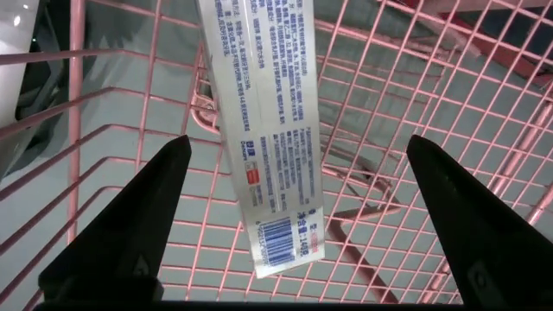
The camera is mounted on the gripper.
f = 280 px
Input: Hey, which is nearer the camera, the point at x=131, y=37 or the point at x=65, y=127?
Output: The point at x=131, y=37
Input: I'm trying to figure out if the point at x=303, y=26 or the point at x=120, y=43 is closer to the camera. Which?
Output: The point at x=303, y=26
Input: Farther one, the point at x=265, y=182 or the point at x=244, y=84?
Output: The point at x=265, y=182
